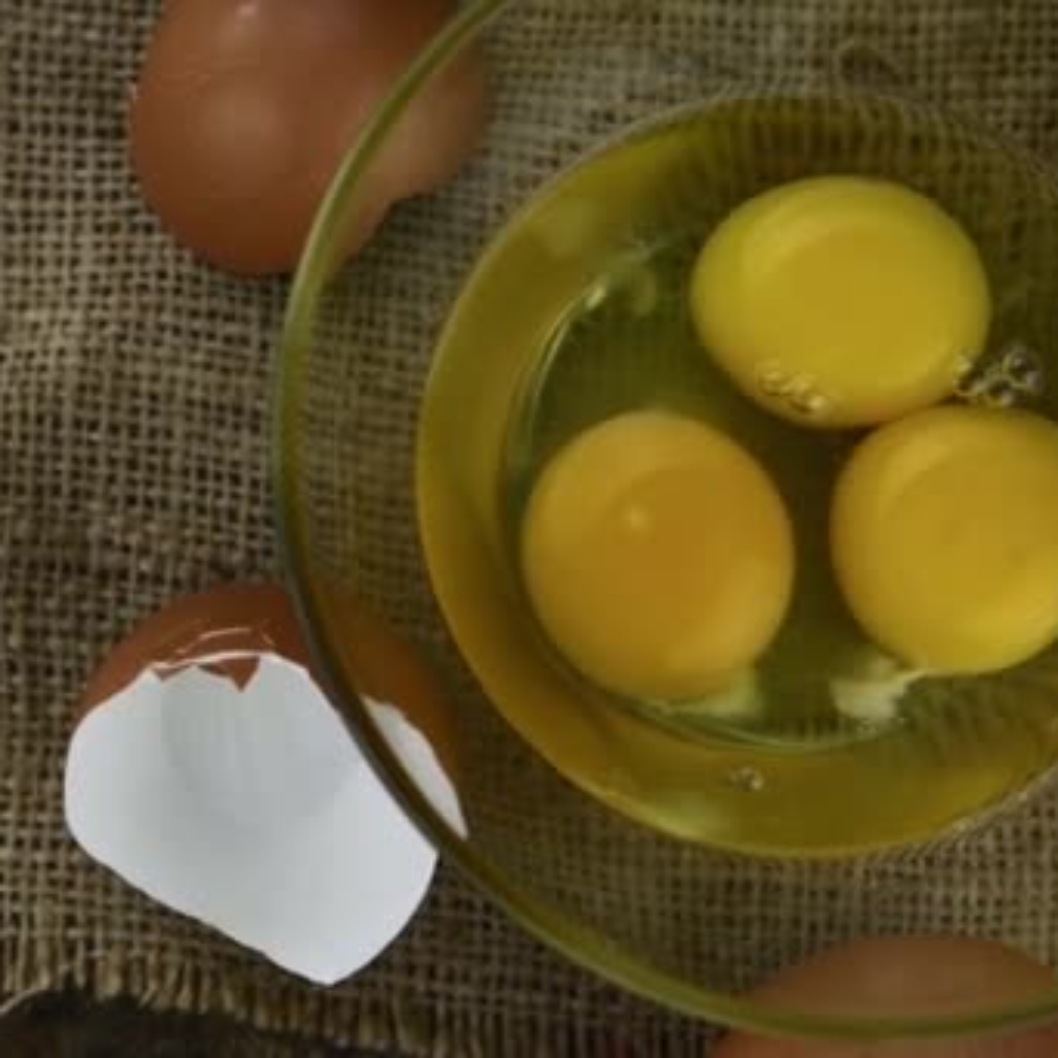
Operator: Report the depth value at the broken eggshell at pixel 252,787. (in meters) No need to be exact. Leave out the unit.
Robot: 0.42
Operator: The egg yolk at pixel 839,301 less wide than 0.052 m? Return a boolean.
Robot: true
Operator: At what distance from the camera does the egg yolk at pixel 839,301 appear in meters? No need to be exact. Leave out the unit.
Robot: 0.40
